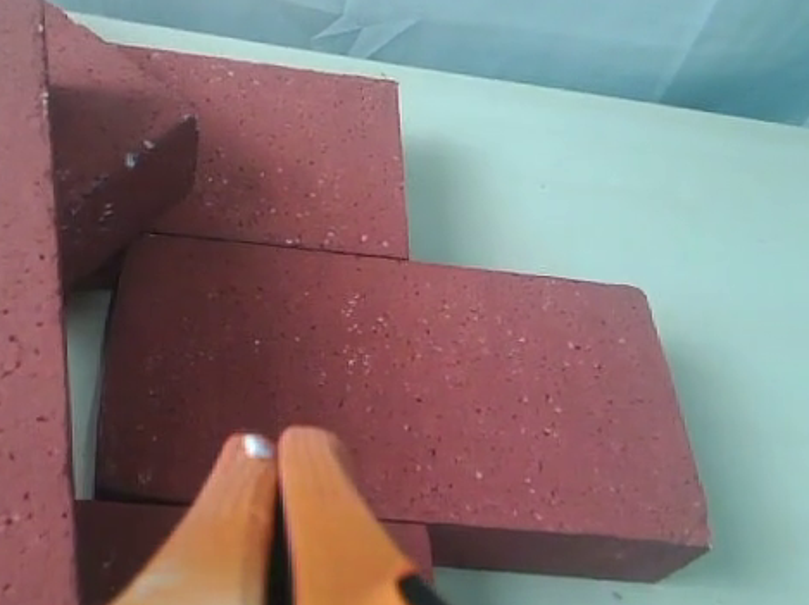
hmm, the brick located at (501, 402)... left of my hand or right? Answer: right
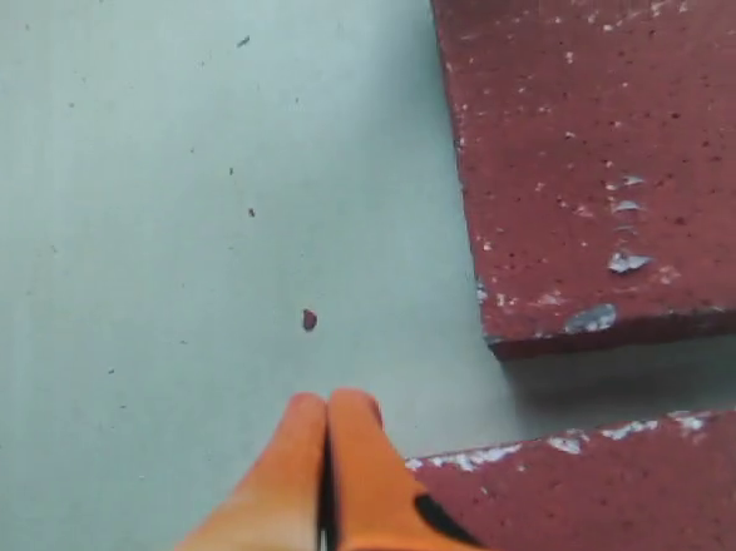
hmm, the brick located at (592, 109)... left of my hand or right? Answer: right
